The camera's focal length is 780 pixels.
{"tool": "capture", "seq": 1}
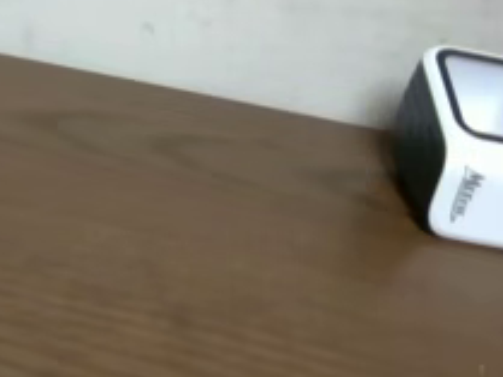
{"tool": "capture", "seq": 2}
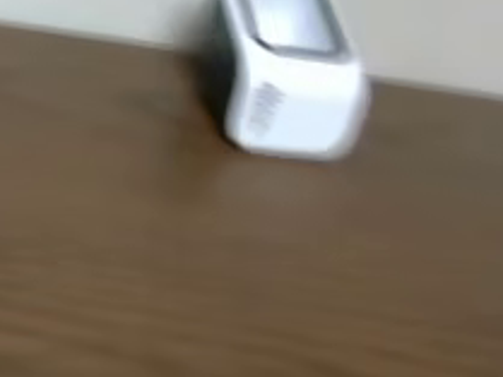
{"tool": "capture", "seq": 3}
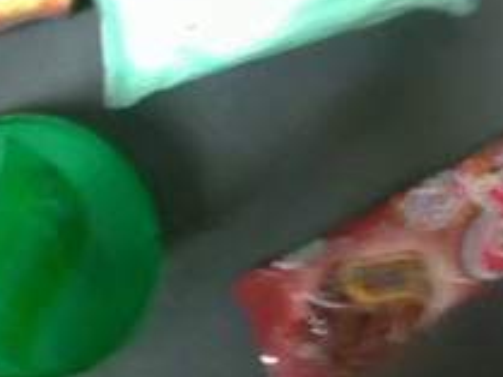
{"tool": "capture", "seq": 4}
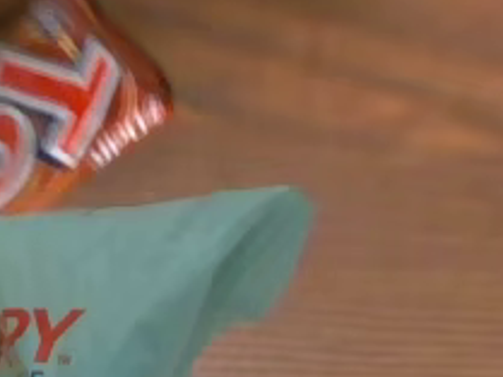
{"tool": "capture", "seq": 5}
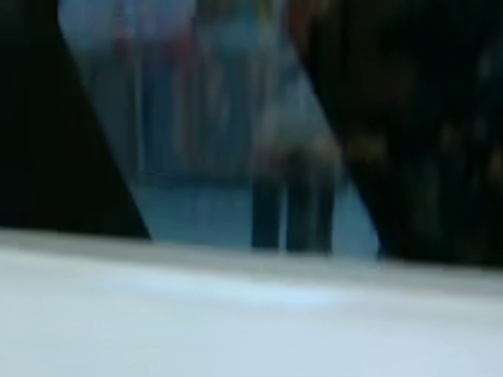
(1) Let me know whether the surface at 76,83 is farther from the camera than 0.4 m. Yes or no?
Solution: Yes.
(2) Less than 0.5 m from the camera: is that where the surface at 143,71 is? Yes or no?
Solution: No.
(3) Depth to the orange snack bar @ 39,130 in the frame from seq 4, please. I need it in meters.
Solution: 0.192
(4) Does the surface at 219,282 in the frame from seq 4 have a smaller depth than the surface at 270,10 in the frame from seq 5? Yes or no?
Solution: Yes.
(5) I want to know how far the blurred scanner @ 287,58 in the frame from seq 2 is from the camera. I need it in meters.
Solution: 0.505
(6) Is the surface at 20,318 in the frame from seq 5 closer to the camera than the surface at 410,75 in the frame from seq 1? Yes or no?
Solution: No.
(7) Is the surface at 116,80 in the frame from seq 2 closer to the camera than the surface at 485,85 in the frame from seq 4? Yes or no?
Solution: No.
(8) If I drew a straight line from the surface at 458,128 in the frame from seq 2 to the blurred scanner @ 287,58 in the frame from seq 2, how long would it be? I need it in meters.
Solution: 0.216
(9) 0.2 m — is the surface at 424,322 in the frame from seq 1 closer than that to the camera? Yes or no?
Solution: No.
